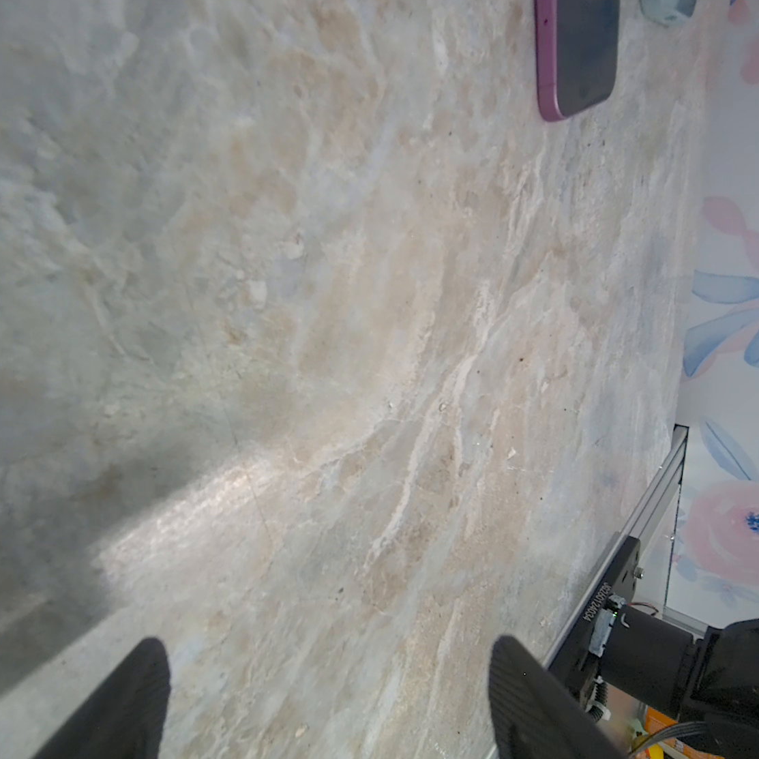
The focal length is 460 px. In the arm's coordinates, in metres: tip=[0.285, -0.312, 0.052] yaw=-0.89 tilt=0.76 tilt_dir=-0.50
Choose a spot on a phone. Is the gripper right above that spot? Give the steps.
Phone: pixel (579, 5)
Spot straight below the gripper: (221, 573)
Offset right in the image ≈ 0.170 m
Offset up in the image ≈ 0.181 m
Image right, in the arm's axes = (cos(yaw), sin(yaw)) = (cos(-0.89), sin(-0.89)) = (0.629, -0.777)
Image up, in the arm's axes = (-sin(yaw), cos(yaw)) = (0.777, 0.629)
Move = offset right · image right + offset up · image up = 0.170 · (0.629, -0.777) + 0.181 · (0.777, 0.629) = (0.248, -0.018) m
New position = tip + move = (0.285, -0.312) + (0.248, -0.018) = (0.533, -0.330) m
Distance to move = √(0.248² + (-0.018)²) = 0.249 m
Lined up (within 0.02 m)? 0.249 ≥ 0.02, so no
